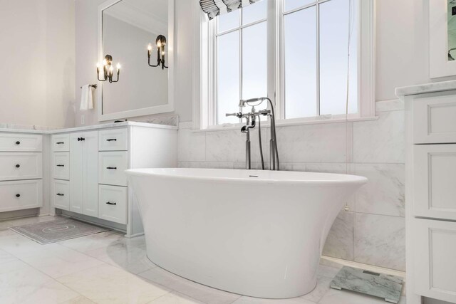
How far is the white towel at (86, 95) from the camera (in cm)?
361.1
